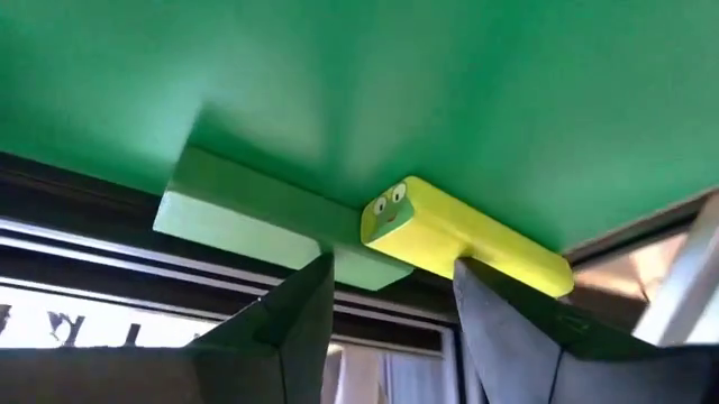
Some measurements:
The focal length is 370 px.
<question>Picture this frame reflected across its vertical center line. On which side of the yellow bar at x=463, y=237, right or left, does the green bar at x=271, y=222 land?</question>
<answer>Right.</answer>
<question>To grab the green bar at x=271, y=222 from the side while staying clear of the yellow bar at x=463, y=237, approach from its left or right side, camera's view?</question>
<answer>Left.</answer>
